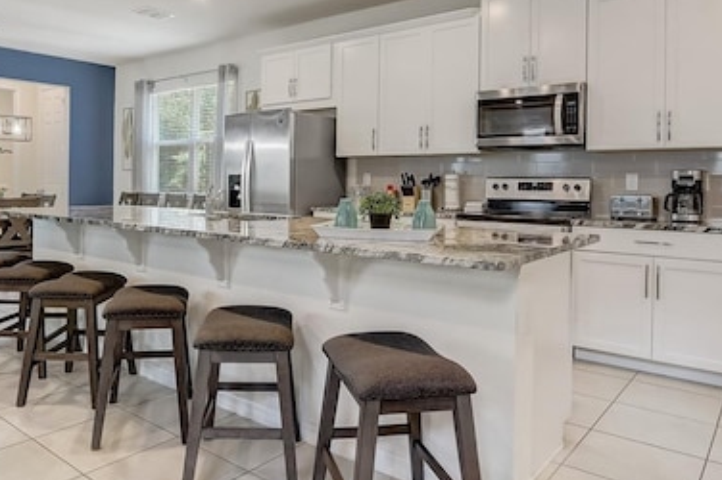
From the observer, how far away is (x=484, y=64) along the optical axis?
4123mm

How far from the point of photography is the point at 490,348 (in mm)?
2004

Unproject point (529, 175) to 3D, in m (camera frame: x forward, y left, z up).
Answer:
(4.33, -1.21, 0.49)

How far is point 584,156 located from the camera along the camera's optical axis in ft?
13.6

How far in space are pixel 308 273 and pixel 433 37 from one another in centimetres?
271

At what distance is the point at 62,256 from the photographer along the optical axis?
3640 millimetres

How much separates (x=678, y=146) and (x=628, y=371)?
138 centimetres

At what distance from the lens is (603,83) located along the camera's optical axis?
12.3 feet

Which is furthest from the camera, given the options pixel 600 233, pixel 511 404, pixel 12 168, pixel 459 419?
pixel 12 168

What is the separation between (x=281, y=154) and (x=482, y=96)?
169 cm

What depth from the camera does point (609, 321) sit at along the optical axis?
3.73 m

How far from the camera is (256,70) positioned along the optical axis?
5927 millimetres

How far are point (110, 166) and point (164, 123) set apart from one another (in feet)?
4.27

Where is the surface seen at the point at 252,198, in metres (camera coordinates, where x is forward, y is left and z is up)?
(5.02, 0.98, 0.38)

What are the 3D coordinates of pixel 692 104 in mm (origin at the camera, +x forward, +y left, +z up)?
(3497, -1910, 806)

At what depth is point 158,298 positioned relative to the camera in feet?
7.60

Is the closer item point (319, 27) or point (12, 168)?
point (319, 27)

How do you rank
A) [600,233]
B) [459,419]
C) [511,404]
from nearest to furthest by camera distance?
[459,419]
[511,404]
[600,233]

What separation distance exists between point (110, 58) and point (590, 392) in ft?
22.0

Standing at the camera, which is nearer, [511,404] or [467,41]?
[511,404]

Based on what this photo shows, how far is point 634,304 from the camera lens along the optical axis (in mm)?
3623

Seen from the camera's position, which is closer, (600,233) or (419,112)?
(600,233)

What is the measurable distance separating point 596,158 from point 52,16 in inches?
195
